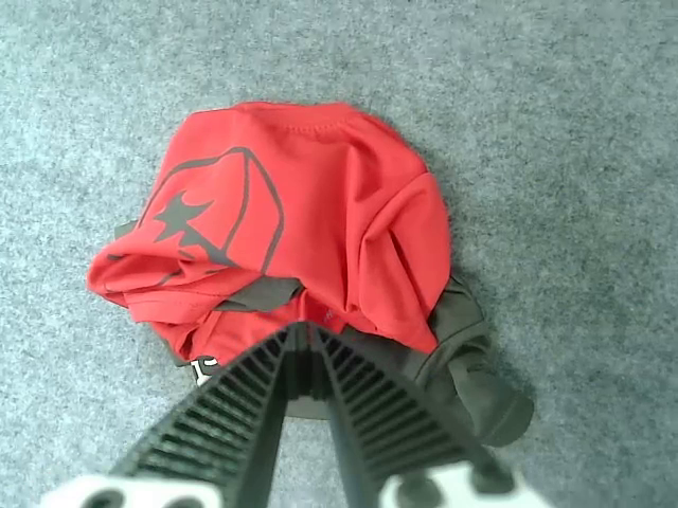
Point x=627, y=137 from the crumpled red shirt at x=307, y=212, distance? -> 205 millimeters
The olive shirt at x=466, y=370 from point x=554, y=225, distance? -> 106 millimeters
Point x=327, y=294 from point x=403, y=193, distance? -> 67 millimeters
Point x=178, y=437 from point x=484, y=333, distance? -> 206 millimeters
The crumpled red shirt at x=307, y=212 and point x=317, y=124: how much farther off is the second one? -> 42 millimeters
